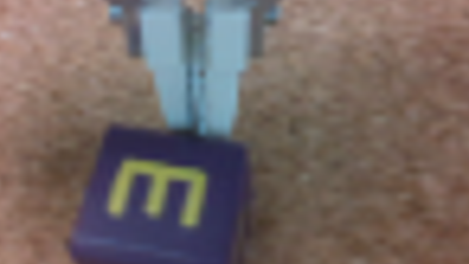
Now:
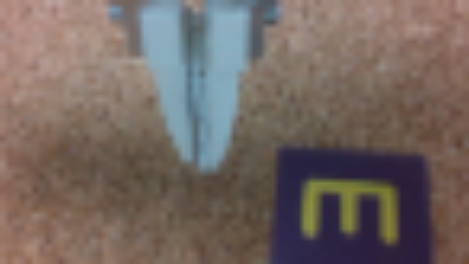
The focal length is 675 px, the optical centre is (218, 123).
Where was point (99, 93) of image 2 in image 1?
out of view
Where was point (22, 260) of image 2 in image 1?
out of view
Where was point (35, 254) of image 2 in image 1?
out of view
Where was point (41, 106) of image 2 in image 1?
out of view
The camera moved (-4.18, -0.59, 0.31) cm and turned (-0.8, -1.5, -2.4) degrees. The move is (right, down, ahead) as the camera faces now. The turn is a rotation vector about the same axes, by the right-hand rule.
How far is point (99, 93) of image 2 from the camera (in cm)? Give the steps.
Match in image 1: out of view, so can't triangulate
Estimated depth ≈ 21.8 cm
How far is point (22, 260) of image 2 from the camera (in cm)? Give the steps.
Match in image 1: out of view, so can't triangulate
Estimated depth ≈ 19.2 cm
